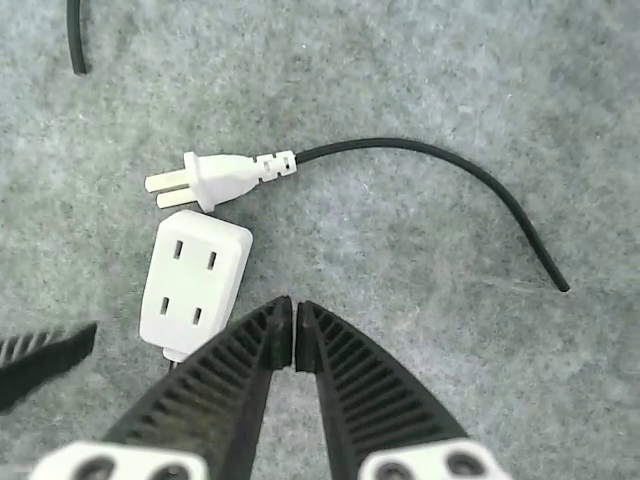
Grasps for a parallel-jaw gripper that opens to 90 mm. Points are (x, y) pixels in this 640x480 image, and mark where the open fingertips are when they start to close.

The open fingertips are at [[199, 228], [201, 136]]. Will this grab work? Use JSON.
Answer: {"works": true}

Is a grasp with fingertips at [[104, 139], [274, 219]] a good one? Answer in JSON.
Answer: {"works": false, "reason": "slips"}

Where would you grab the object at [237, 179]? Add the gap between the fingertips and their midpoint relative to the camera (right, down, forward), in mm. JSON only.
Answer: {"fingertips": [[196, 261], [227, 98]], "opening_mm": 63, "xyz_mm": [-45, -23, 173]}

